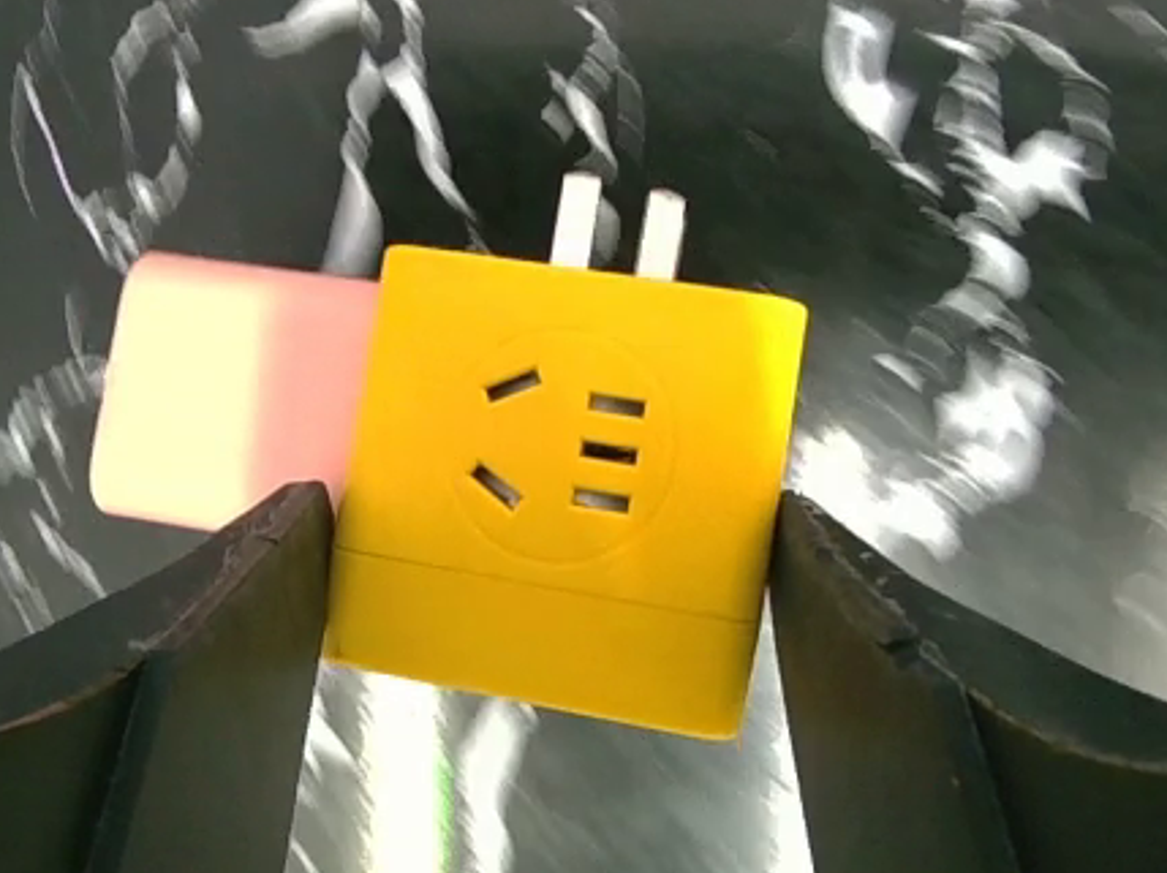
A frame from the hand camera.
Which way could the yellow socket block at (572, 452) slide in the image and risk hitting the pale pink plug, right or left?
left
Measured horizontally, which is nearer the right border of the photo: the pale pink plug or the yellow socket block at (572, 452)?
the yellow socket block
